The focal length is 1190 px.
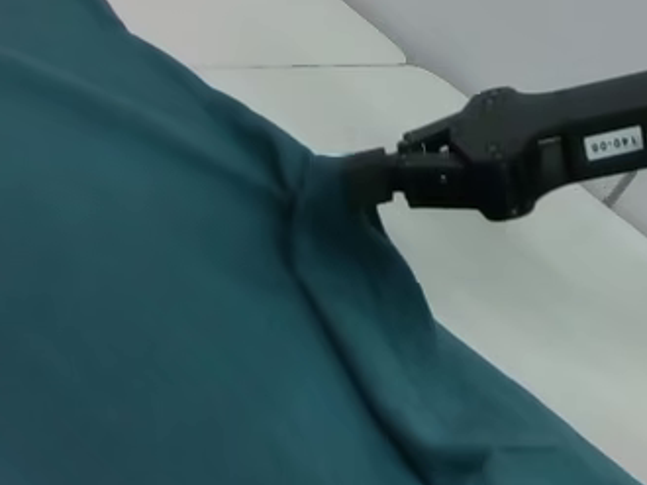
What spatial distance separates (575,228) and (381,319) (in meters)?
0.29

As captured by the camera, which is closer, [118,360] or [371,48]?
[118,360]

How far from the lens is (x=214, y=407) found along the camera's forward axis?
409 millimetres

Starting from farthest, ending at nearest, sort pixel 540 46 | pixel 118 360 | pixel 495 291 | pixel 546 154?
pixel 540 46
pixel 495 291
pixel 546 154
pixel 118 360

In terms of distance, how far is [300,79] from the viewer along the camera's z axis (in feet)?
2.42

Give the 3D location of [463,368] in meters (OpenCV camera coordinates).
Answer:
(0.061, 0.055, 0.515)

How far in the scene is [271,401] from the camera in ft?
1.41

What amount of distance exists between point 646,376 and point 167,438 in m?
0.34

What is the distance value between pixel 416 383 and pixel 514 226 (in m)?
0.25

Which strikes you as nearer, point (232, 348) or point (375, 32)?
point (232, 348)

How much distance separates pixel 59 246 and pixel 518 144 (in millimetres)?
189

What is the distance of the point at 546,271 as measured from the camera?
68.3 centimetres

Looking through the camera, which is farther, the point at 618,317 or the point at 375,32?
the point at 375,32

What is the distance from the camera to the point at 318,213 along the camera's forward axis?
0.55 metres

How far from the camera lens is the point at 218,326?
0.45 meters

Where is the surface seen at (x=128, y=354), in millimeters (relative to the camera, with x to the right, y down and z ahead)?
(-66, 38, 410)

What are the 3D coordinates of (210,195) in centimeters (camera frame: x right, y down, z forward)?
(-5.0, -2.1, 53.7)

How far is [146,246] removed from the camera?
1.556 feet

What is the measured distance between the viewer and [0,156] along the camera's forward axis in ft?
1.55

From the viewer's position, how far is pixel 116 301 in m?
0.43

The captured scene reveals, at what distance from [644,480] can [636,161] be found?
147mm

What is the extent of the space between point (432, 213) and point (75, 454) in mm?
347

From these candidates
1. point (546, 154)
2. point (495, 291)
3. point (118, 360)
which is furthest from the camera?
point (495, 291)
